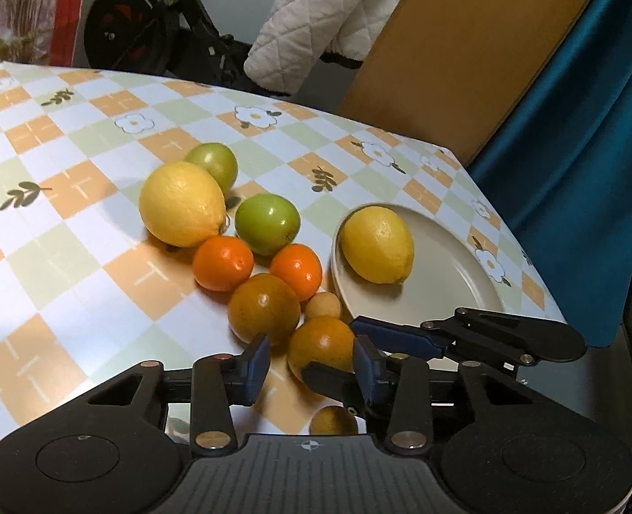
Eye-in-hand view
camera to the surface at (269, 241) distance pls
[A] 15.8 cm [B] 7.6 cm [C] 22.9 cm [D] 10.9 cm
[C] 22.9 cm

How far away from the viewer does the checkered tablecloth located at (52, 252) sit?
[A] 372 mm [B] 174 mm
[B] 174 mm

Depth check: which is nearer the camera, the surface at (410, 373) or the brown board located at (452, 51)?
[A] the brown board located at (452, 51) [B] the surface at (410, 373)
[B] the surface at (410, 373)

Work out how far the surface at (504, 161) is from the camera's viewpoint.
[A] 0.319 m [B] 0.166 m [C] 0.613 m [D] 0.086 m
[C] 0.613 m

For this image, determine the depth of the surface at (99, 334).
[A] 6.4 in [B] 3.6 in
[A] 6.4 in

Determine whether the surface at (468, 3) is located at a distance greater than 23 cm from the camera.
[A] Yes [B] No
[A] Yes

